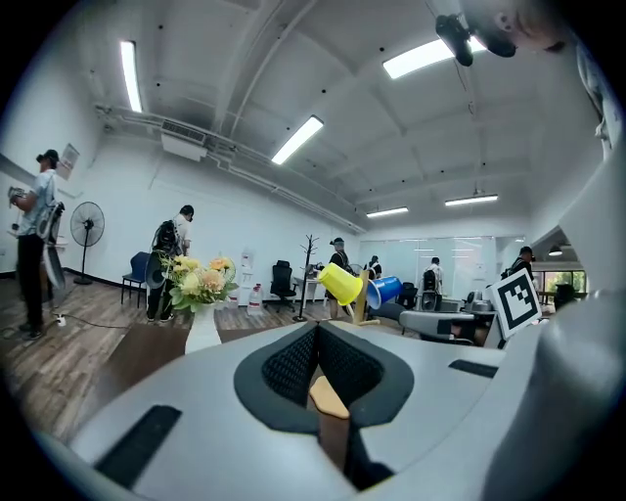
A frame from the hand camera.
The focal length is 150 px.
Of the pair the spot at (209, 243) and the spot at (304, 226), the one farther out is the spot at (304, 226).
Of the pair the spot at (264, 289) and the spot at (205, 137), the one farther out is the spot at (264, 289).
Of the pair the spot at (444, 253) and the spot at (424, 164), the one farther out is the spot at (444, 253).
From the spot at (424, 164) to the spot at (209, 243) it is 4.94 meters.
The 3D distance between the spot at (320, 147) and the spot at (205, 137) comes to 2.26 meters.
